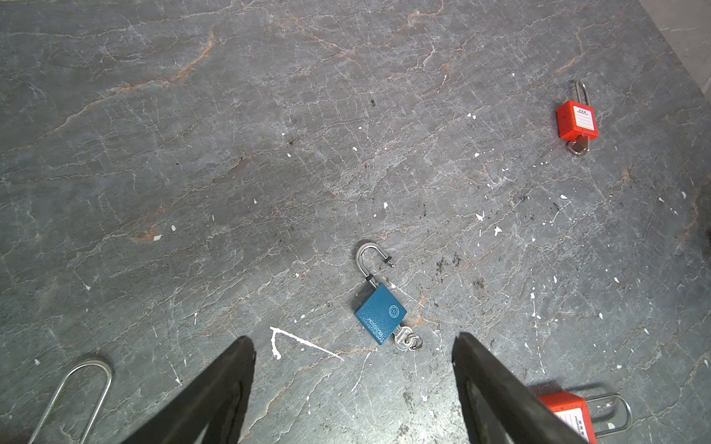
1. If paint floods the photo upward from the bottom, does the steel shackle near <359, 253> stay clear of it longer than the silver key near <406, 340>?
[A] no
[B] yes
B
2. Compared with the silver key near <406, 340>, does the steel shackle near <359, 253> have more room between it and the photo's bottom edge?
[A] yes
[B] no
A
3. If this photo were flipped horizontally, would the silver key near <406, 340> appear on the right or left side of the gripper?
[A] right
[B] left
B
